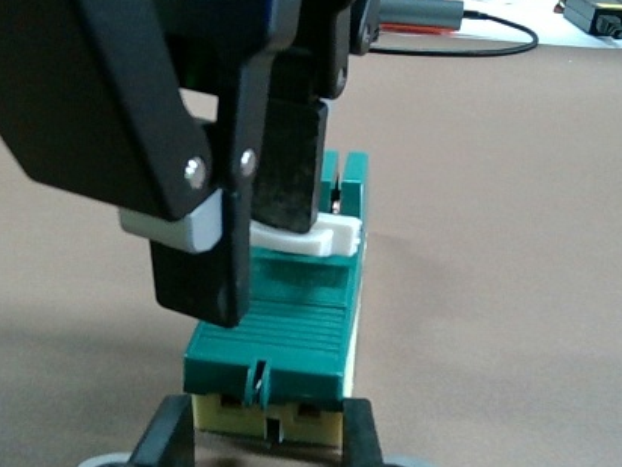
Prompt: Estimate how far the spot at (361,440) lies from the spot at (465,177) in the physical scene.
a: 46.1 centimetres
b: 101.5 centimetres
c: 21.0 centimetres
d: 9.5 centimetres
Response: c

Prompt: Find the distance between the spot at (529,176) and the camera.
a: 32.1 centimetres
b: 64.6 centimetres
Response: a

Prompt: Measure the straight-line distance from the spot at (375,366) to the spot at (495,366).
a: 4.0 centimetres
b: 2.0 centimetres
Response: a

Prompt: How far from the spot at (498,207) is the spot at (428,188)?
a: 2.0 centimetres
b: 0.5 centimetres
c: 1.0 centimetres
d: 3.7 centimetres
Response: d

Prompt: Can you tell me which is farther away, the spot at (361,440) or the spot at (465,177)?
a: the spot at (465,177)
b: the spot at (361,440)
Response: a

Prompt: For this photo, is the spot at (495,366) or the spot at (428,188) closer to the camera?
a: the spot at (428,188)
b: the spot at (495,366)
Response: b

